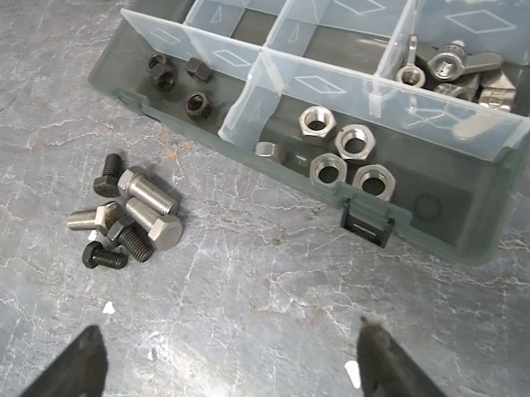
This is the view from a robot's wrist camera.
For a loop over y counting down from height-1 in top-left-origin pixel coordinates, which is reached first, the thick silver screw located at [138, 186] or the black screw located at [97, 256]?
the black screw

Which half of the photo should I crop off to remove the black screw located at [97, 256], right or left?
left

